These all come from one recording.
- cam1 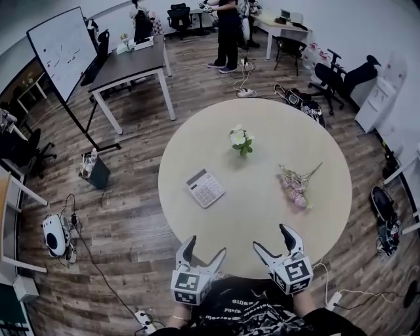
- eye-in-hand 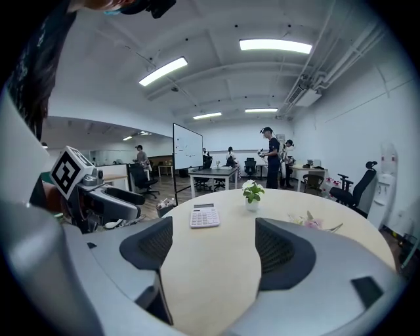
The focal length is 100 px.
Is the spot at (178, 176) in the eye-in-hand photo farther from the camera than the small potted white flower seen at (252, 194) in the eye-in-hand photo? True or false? true
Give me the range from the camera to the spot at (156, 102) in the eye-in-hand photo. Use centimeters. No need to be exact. about 343 cm
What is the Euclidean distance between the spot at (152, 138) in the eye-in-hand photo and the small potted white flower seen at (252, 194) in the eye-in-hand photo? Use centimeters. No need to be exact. about 700 cm
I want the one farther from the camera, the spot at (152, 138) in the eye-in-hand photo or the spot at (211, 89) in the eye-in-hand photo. the spot at (152, 138) in the eye-in-hand photo
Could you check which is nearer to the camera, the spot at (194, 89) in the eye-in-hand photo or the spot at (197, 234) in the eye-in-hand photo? the spot at (197, 234) in the eye-in-hand photo
